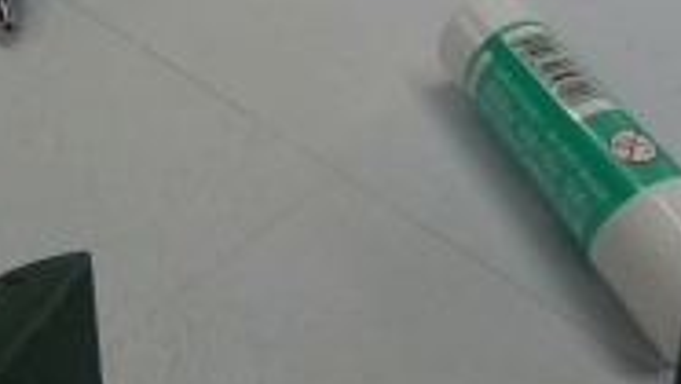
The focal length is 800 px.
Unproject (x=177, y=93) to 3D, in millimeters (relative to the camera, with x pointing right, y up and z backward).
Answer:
(-42, 25, -207)

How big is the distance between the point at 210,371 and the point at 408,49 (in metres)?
0.114

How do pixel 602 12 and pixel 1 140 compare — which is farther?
pixel 602 12

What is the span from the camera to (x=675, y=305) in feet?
0.472

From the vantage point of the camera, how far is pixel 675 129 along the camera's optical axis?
0.674ft

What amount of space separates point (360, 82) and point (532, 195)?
0.056 metres

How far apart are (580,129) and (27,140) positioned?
128mm

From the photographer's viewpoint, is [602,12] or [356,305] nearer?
[356,305]

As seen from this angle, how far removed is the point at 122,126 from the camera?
0.647ft

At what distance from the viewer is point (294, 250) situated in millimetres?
171

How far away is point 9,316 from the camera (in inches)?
3.07

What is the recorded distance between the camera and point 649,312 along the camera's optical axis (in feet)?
0.488

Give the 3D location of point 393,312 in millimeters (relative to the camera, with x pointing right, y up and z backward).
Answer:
(11, -25, -161)

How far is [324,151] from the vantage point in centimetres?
19.3

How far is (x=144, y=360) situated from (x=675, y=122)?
14.4 centimetres

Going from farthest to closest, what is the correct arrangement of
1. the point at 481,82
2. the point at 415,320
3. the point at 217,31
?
the point at 217,31 → the point at 481,82 → the point at 415,320

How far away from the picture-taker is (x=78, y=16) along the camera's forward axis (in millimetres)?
230

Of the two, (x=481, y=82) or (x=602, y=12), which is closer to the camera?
(x=481, y=82)

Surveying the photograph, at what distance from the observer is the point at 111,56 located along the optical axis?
217mm

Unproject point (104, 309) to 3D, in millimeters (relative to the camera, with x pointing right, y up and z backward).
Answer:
(-48, -24, -158)

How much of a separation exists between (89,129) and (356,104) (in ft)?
0.220

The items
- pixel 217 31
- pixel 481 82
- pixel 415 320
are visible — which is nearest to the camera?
pixel 415 320

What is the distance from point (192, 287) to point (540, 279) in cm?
7.3
